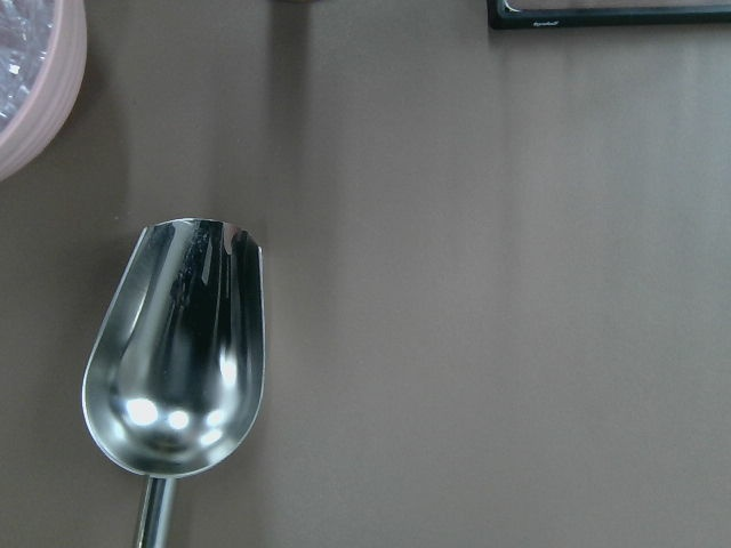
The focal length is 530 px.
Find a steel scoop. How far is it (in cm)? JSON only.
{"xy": [177, 355], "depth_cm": 29.7}
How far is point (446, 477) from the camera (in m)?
0.34
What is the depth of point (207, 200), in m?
0.33
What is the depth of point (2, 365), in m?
0.32
